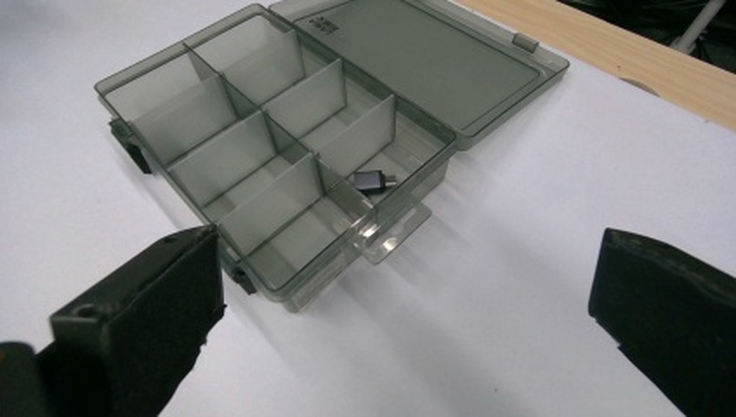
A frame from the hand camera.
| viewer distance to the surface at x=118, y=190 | 0.251 m |
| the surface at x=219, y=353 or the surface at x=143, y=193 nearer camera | the surface at x=219, y=353 |
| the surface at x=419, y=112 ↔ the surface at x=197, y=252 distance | 0.174 m |
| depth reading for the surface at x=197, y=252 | 0.075 m |
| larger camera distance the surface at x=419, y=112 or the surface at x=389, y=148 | the surface at x=389, y=148 |
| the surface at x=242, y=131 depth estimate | 0.223 m |
